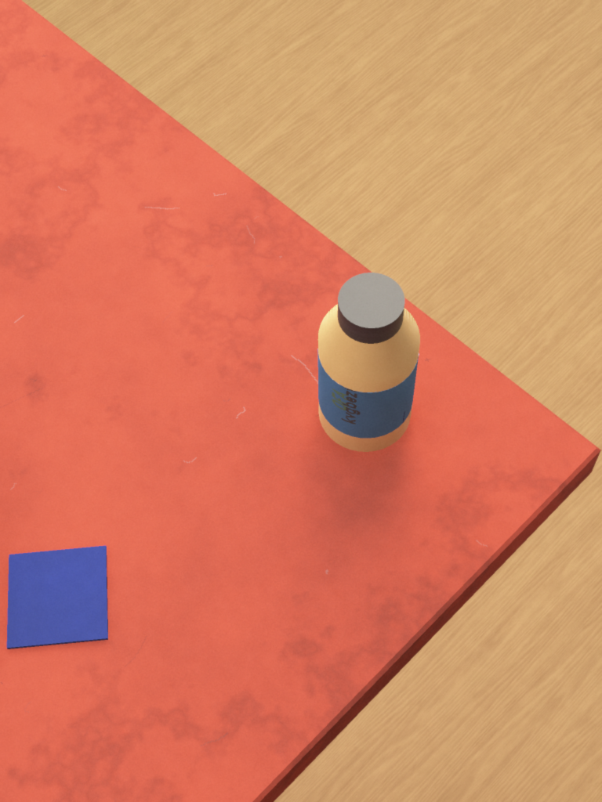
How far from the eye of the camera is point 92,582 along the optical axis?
0.599 metres

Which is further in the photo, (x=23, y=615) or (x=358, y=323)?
(x=23, y=615)

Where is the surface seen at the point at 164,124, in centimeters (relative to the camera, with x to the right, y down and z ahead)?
(-8.2, -16.6, 74.4)

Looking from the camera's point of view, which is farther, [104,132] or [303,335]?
[104,132]

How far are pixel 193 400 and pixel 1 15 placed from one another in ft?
1.028

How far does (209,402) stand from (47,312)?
10.7 cm

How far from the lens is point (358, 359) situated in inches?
22.30

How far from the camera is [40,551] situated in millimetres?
607

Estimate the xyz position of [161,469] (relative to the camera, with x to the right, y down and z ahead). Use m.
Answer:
(-0.071, 0.035, 0.631)

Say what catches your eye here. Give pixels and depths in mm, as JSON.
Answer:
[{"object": "bottle", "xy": [368, 364], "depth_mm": 567}]

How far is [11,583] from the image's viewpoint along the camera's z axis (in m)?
0.599

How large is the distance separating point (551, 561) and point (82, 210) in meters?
0.895

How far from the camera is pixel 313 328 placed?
67.1cm

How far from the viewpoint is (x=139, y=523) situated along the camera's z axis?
61.6 cm

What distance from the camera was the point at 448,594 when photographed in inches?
23.44

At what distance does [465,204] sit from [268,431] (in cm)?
113.1

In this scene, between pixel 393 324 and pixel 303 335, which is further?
pixel 303 335

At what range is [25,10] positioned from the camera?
79.3 cm
